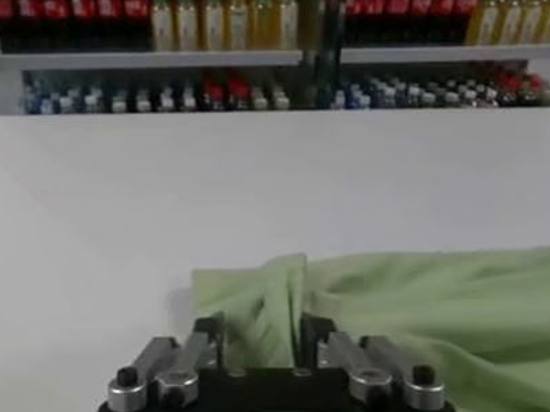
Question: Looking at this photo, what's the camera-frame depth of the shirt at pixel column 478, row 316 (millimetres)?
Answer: 258

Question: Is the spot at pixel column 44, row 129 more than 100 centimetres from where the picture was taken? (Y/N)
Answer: N

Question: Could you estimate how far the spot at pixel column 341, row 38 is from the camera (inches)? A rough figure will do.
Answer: 49

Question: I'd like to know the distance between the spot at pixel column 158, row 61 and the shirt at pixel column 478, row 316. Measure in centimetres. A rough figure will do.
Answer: 119

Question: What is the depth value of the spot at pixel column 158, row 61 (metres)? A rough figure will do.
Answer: 1.25

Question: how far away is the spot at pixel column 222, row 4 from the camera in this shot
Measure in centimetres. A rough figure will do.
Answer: 128

